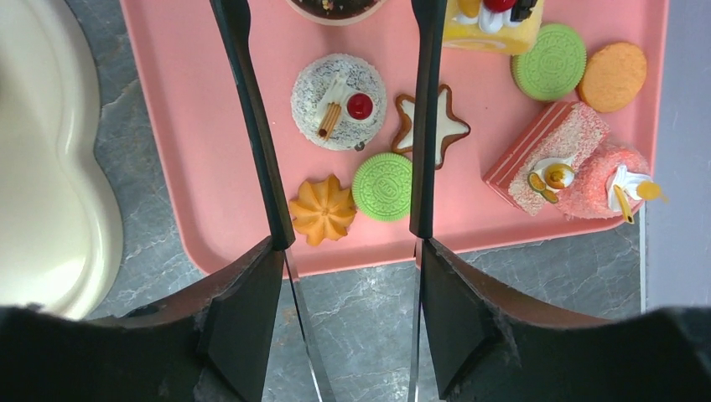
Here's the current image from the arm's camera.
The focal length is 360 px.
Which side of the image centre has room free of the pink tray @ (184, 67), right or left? right
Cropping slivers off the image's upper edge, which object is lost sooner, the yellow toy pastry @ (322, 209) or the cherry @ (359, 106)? the cherry
